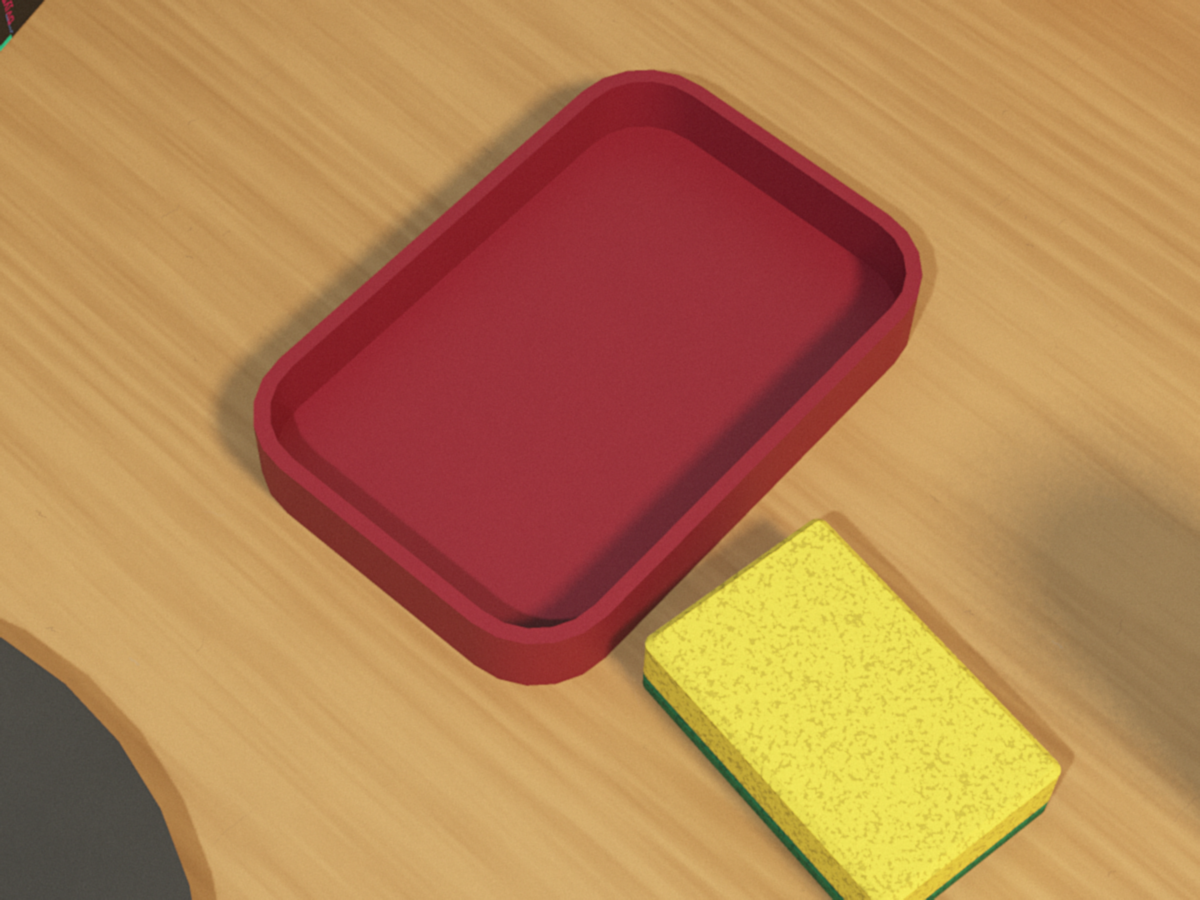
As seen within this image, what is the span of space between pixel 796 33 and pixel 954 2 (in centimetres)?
5.0

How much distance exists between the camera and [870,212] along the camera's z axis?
0.713m

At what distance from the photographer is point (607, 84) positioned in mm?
734

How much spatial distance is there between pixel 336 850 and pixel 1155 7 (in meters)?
0.358

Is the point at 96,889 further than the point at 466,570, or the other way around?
the point at 466,570

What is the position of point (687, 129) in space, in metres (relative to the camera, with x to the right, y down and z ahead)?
(0.025, -0.092, 0.746)

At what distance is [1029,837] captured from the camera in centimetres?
64.4

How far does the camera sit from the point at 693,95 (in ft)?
2.404

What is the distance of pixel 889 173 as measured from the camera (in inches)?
29.49

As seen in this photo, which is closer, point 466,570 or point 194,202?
point 466,570

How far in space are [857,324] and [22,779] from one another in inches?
10.03

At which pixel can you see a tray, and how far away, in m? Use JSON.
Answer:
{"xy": [586, 373], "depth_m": 0.708}

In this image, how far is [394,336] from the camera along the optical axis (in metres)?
0.713

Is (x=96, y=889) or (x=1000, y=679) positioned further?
(x=1000, y=679)

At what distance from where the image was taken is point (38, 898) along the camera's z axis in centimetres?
62.0

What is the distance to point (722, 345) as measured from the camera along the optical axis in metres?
0.714

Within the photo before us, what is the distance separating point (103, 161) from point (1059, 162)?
27.5 cm

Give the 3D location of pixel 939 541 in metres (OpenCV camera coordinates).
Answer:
(0.089, 0.024, 0.687)
